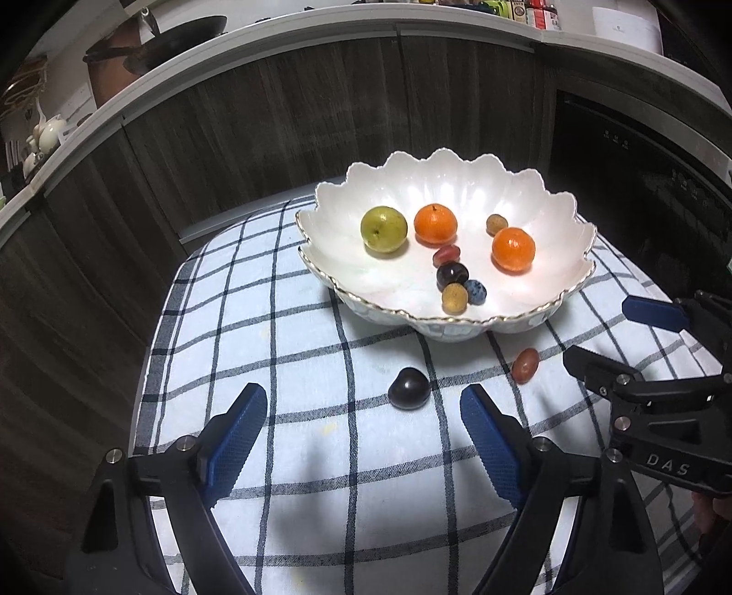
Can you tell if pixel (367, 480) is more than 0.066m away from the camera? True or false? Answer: true
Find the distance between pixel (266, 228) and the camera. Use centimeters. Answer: ~37.3cm
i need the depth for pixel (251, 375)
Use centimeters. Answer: ~22.1cm
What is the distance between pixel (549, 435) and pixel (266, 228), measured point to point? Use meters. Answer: ~0.403m
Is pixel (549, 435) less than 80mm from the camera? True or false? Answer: false
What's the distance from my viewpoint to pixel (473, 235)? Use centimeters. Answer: ~29.3cm
